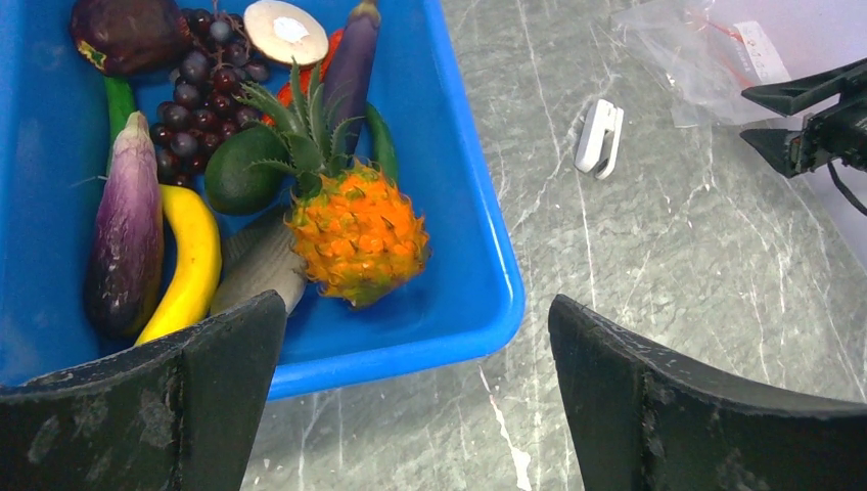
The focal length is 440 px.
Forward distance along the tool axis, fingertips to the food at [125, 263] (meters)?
0.098
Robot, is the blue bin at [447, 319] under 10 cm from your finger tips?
No.
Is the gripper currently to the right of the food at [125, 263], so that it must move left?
Yes.
